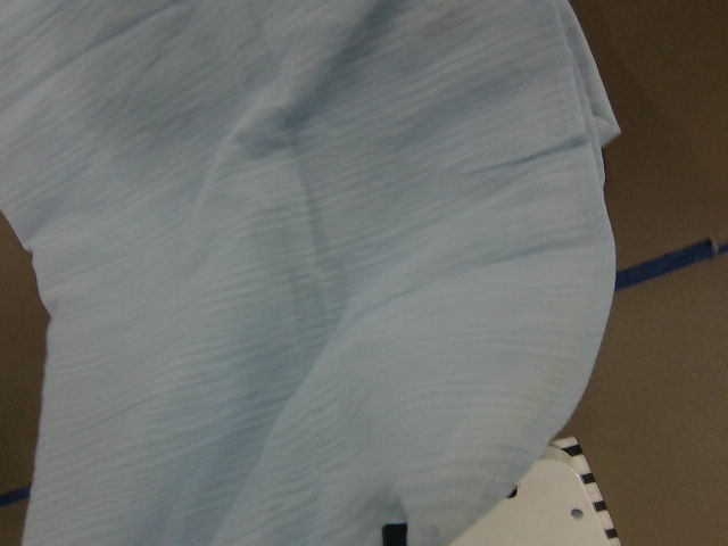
Measure the straight-line distance from point (19, 223) to point (604, 24). Use centimeters.
38
Identify whichever of point (604, 24) and point (19, 223) lies farther from the camera.
point (19, 223)
Check which of point (692, 360) and point (372, 521) is farther from the camera.
point (692, 360)
How far away does point (711, 386) sit from the point where this was shot (centimeters)?
29
Estimate the camera's range to point (621, 304). Use centimeters.
29
Estimate the distance that separates point (621, 304) and point (692, 360). Use centimeters.
5
How much distance separates the camera from point (627, 238) (centimeters)?
28
